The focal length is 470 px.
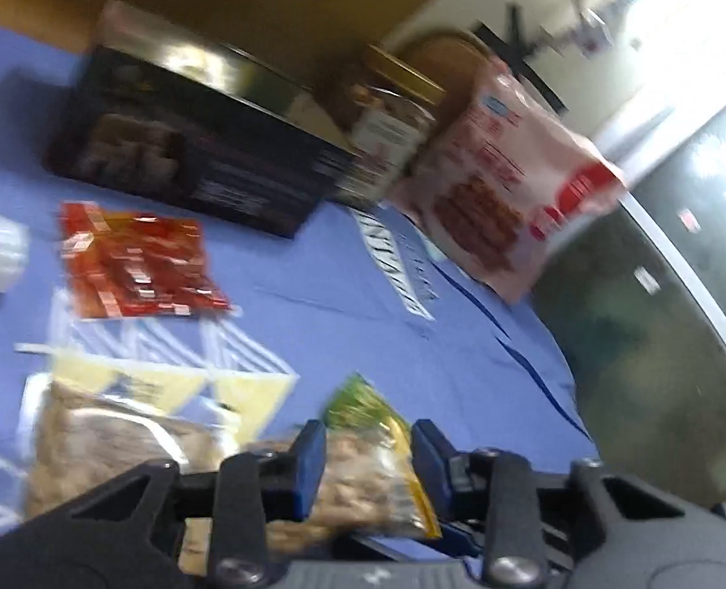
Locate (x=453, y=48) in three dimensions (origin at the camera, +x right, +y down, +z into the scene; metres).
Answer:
(0.097, -0.274, 0.459)

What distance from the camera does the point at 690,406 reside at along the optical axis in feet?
1.644

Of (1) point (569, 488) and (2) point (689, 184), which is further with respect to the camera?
(2) point (689, 184)

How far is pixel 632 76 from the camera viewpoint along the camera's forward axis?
1.896 feet

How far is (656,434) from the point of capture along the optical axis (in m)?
0.526

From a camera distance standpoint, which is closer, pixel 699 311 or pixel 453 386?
pixel 453 386

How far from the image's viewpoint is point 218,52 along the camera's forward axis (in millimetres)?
311

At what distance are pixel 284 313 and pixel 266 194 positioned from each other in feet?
0.274

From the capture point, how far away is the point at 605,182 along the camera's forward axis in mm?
492

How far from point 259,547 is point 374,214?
427 millimetres

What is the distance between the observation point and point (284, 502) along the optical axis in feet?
0.297

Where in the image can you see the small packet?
(371, 494)

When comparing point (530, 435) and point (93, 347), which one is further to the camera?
point (530, 435)

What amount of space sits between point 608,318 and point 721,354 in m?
0.182

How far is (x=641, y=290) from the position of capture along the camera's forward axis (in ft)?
1.919

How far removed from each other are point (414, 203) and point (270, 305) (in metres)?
0.305

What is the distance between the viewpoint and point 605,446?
22.56 inches

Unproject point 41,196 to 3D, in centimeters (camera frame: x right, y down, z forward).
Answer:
(-17.2, -5.5, 20.2)
